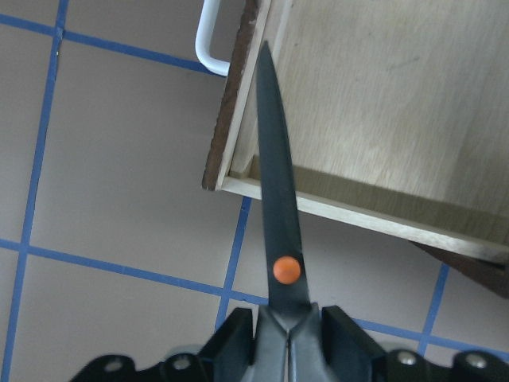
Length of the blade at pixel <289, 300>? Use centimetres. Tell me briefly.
Measured end to end, the blade at pixel <289, 300> is approximately 12 cm.
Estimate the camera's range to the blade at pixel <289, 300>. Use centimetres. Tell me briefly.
Along the camera's viewing axis, the blade at pixel <289, 300> is 14 cm out.
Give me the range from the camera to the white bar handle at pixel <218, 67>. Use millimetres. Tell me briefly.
The white bar handle at pixel <218, 67> sits 261 mm from the camera.
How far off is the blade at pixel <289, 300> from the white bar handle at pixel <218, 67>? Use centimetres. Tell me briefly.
Straight-line distance, the white bar handle at pixel <218, 67> to the blade at pixel <289, 300>: 18 cm.
